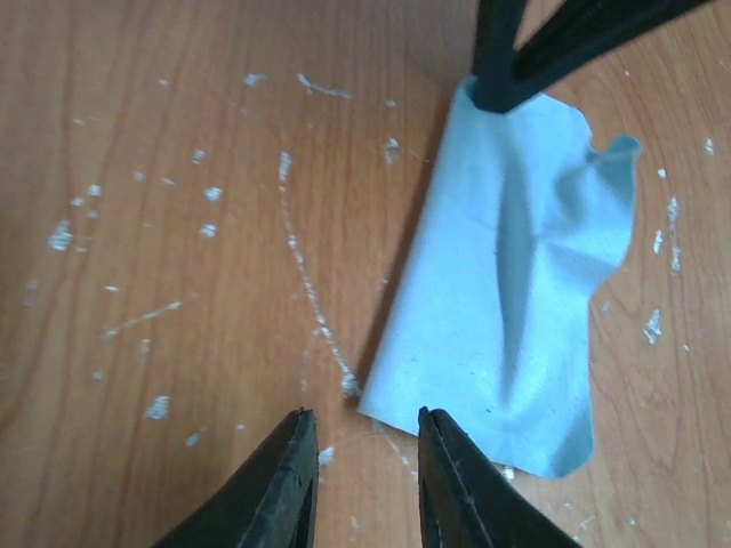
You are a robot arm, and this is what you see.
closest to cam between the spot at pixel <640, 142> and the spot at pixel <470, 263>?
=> the spot at pixel <470, 263>
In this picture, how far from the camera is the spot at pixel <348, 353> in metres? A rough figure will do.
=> 0.13 meters
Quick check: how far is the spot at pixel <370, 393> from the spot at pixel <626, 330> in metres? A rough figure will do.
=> 0.09 meters
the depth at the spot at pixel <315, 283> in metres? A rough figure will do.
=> 0.14 meters
